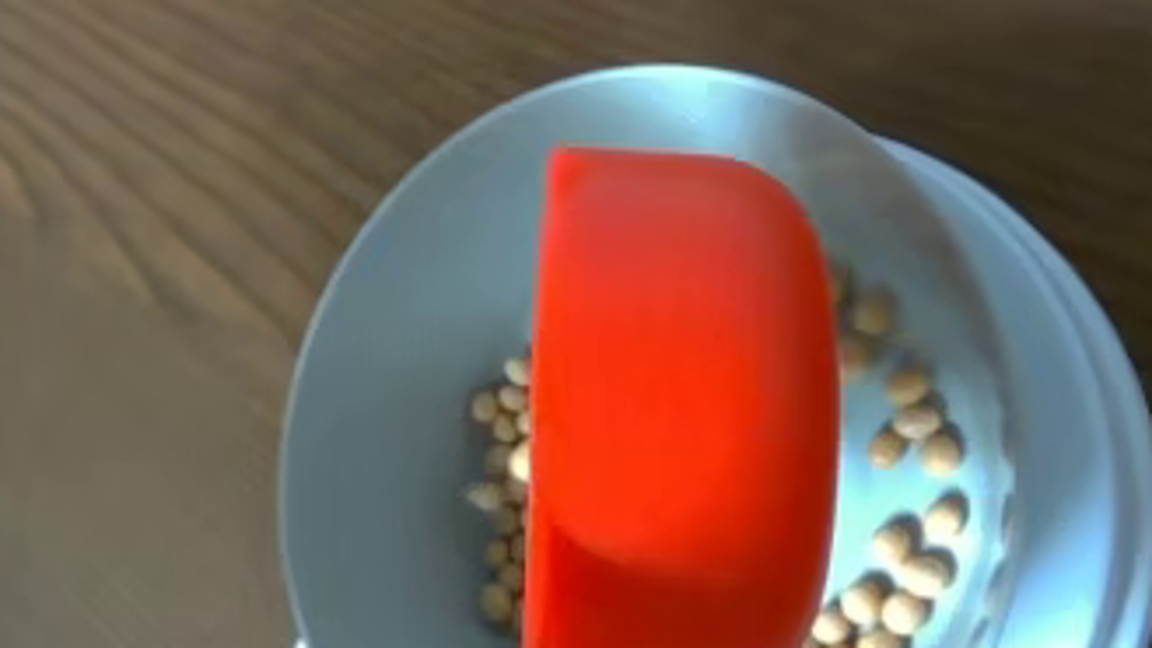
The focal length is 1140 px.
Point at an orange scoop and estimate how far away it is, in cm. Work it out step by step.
Position in the image: (688, 352)
Edges: (532, 472), (830, 482)
Span in pixels = sqrt((830 - 532)**2 + (482 - 472)**2) = 298 px
Real span ~ 2.8 cm
Distance = focal length * real span / span in pixels = 1140 * 2.8 / 298 = 10.7 cm
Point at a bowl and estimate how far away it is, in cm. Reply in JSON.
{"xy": [421, 324], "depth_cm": 20.8}
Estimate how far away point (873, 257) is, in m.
0.174
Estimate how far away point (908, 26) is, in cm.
23.5
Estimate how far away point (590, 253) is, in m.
0.108
